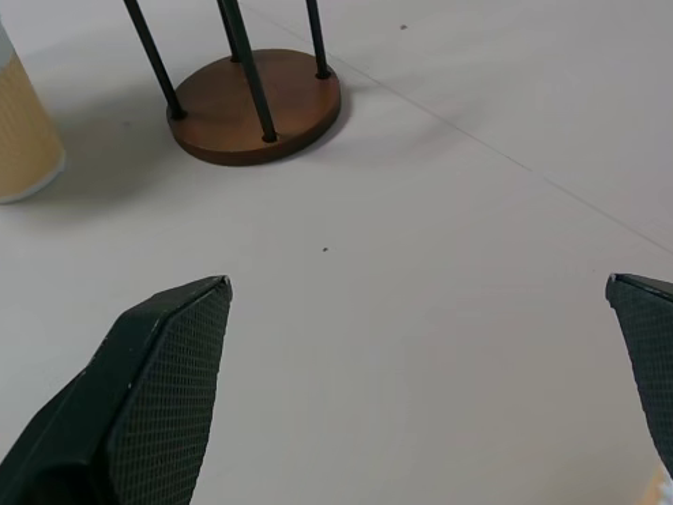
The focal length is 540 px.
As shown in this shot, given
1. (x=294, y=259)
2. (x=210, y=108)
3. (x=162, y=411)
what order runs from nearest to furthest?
(x=162, y=411), (x=294, y=259), (x=210, y=108)

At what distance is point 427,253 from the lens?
0.243 m

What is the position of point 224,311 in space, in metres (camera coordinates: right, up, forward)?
(-0.021, -0.011, 0.101)

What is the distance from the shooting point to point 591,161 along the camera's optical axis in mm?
269

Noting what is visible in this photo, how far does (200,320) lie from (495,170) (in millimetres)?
217

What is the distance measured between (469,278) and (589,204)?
0.245 ft

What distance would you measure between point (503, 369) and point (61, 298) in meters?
0.195

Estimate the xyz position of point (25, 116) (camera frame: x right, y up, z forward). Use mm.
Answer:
(-161, 71, 282)

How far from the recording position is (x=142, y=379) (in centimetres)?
6.6

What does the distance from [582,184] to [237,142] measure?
0.181 metres

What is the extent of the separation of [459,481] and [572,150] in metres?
0.183

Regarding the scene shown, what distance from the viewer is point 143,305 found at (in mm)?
83

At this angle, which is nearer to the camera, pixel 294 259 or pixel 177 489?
pixel 177 489

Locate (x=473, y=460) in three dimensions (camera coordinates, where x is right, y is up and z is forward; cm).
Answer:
(4.7, -7.1, 18.2)

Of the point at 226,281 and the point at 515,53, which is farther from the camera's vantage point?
the point at 515,53

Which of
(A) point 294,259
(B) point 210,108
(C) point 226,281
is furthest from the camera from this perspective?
(B) point 210,108

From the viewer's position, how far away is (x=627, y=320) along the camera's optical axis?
0.094m

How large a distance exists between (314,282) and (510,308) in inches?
3.33

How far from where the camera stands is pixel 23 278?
0.855 feet

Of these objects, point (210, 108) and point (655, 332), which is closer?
point (655, 332)

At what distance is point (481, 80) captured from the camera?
321 mm

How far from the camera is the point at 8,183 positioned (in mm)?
293

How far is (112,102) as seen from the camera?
1.133 ft
